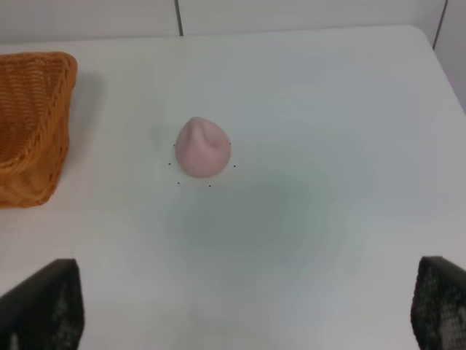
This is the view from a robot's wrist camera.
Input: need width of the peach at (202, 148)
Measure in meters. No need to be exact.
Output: around 0.06 meters
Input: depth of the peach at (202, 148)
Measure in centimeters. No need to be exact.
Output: around 48 centimeters
